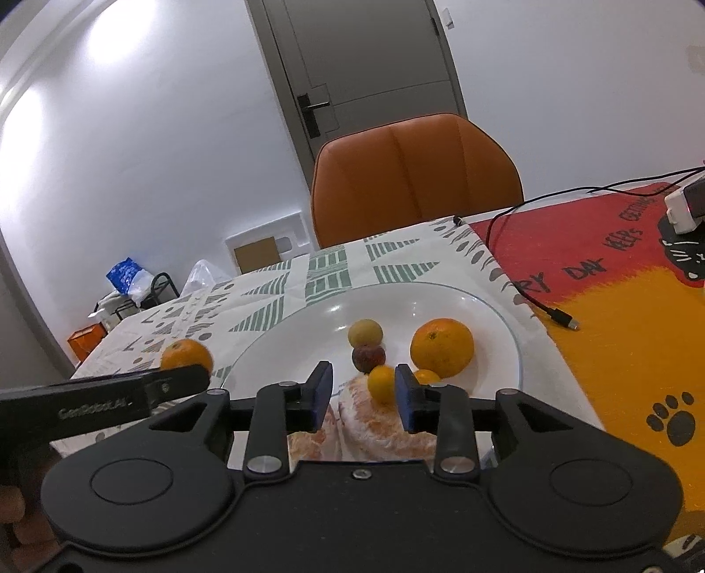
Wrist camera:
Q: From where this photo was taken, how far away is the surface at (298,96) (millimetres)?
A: 1386 mm
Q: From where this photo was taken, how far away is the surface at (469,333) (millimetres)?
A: 207 mm
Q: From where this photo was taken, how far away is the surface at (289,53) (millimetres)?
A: 1272 mm
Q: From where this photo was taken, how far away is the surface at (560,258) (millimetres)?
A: 316 mm
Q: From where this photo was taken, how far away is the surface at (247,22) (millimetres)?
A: 1161 mm
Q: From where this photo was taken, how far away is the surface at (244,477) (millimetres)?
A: 52 mm
